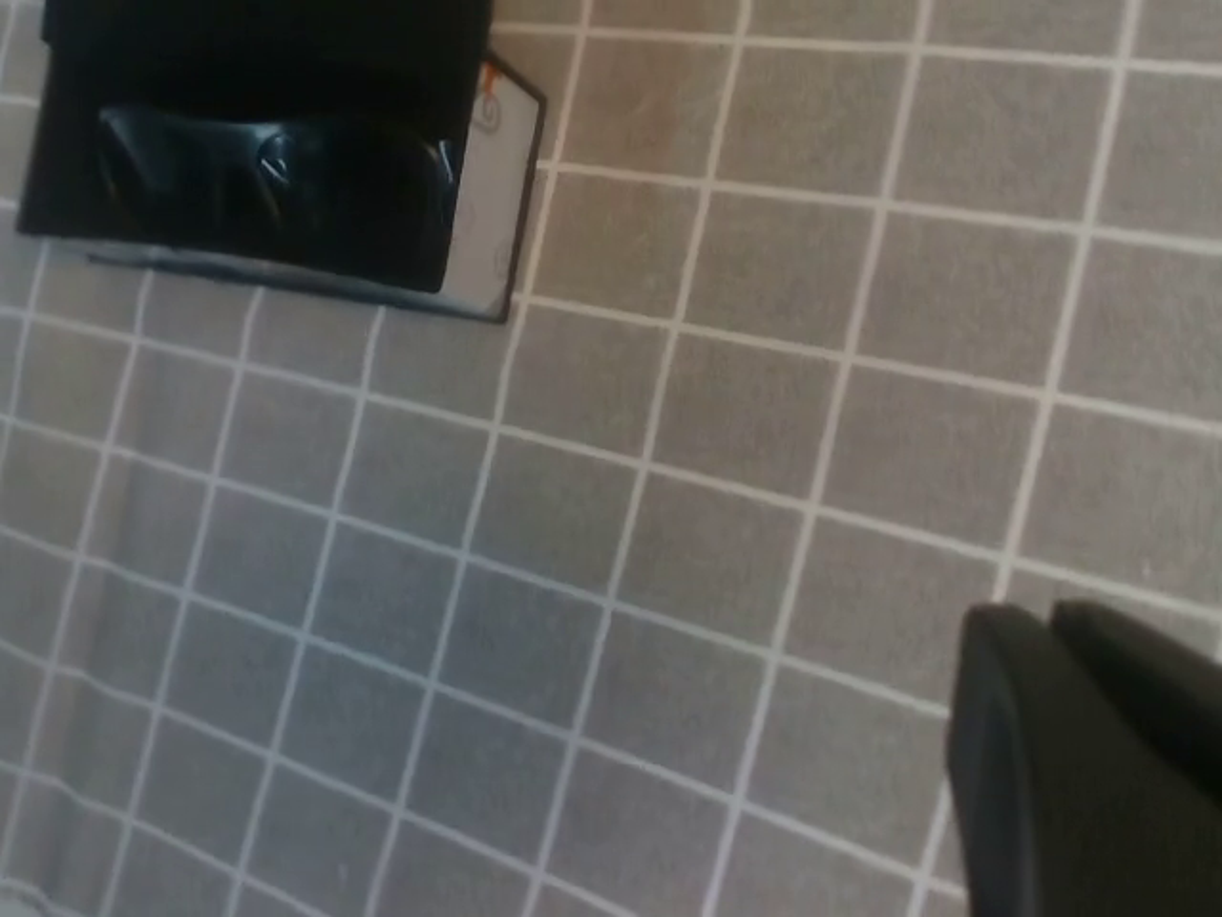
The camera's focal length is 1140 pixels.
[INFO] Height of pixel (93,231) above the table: 25 mm
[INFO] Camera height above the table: 294 mm
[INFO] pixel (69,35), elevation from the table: 29 mm
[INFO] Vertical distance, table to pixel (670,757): 0 mm
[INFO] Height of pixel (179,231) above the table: 28 mm
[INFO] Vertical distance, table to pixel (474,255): 22 mm
